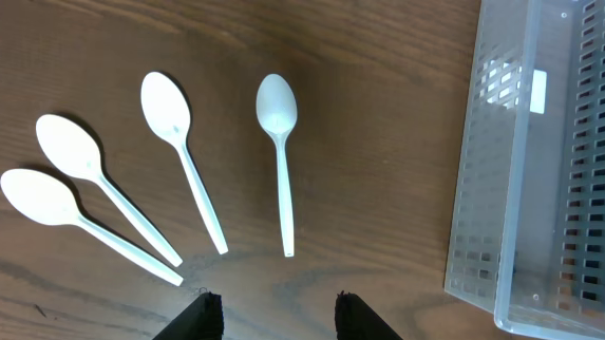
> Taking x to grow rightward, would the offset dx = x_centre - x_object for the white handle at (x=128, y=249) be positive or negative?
positive
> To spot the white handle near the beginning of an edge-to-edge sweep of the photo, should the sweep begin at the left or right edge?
left
